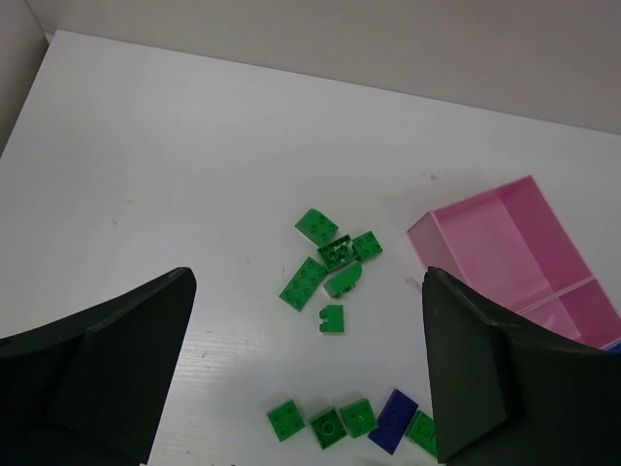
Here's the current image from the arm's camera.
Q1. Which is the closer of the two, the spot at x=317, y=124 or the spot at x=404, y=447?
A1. the spot at x=404, y=447

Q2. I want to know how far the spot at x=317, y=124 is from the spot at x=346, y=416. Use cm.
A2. about 39.1 centimetres

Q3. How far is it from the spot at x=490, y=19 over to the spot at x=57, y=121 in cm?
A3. about 57.1 centimetres

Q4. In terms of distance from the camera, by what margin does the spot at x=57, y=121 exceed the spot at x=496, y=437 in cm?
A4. about 41.3 centimetres

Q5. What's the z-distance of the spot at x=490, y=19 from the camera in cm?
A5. about 46.8 centimetres

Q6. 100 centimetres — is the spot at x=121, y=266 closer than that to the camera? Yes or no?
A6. yes

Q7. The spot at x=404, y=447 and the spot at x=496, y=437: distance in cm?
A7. about 40.1 centimetres

